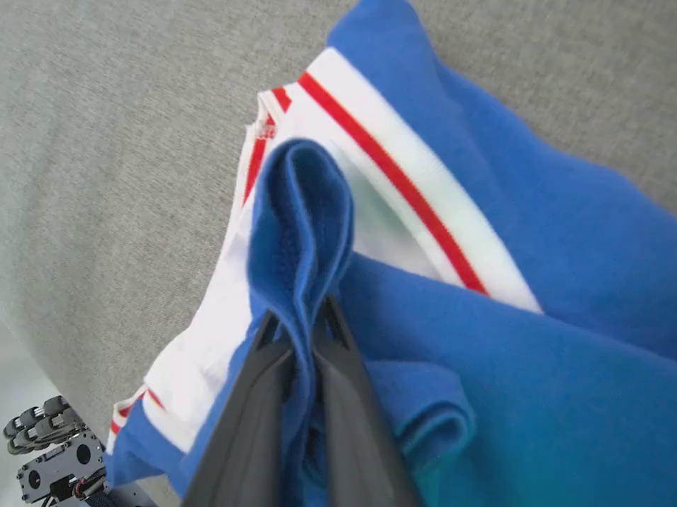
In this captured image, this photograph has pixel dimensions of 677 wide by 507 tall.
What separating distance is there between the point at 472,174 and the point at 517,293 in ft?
0.111

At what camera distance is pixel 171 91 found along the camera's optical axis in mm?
151

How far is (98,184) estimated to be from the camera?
16.3 cm

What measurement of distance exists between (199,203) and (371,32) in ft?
0.302

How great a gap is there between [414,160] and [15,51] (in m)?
0.274

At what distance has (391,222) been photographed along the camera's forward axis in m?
0.103

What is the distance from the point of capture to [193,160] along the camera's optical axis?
0.145 metres

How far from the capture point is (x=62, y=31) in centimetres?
18.2

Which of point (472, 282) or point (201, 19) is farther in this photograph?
point (201, 19)

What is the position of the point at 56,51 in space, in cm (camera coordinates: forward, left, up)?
(18.1, 16.3, 11.8)

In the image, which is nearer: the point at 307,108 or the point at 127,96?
the point at 307,108

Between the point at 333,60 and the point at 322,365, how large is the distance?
3.31 inches

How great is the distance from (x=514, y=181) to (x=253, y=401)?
0.086 metres

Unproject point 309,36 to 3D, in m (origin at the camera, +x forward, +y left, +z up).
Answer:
(0.136, 0.012, 0.086)

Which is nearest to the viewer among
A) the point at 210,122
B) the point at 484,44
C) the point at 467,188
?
the point at 467,188

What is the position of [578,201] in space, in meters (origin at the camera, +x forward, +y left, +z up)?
(0.092, -0.061, 0.013)

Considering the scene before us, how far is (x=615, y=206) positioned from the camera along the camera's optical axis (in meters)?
0.091

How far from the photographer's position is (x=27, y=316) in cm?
19.1

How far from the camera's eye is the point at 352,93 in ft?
0.320

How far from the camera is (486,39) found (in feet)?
0.393

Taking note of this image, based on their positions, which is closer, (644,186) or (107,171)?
(644,186)

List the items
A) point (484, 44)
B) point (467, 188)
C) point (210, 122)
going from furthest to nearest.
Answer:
1. point (210, 122)
2. point (484, 44)
3. point (467, 188)
